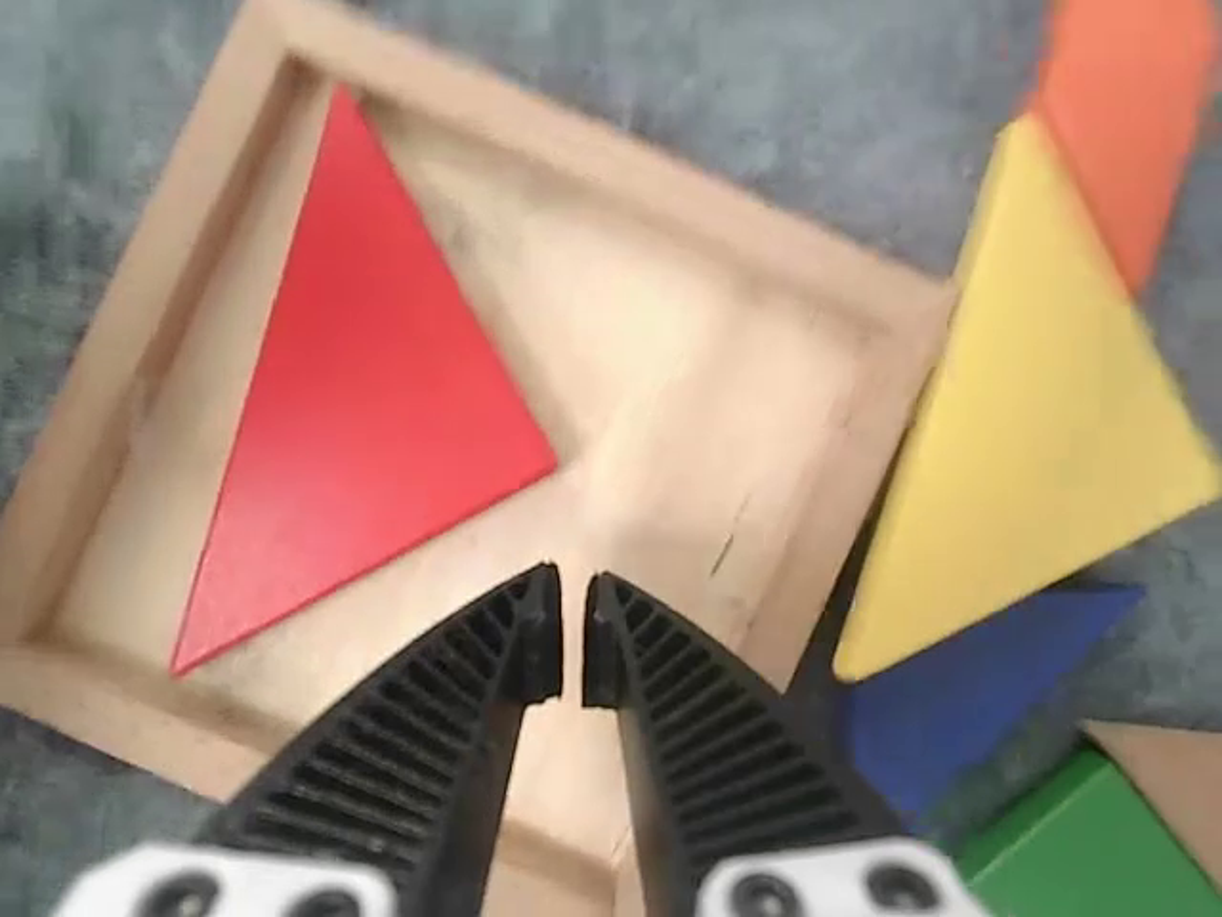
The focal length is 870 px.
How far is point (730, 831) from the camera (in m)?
0.080
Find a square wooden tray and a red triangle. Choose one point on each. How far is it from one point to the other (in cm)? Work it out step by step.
Square wooden tray: at (854, 440), depth ~ 14.1 cm
Red triangle: at (365, 409), depth ~ 14.4 cm
Offset in the image plane ~ 8.1 cm
Depth offset = 14.4 - 14.1 = 0.3 cm
Straight-line distance = sqrt(offset in the image plane**2 + depth offset**2) = sqrt(8.1**2 + 0.3**2) = 8.1 cm
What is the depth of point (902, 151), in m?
0.151
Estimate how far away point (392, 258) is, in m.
0.145
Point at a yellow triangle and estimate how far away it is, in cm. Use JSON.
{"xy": [1051, 430], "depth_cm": 13.9}
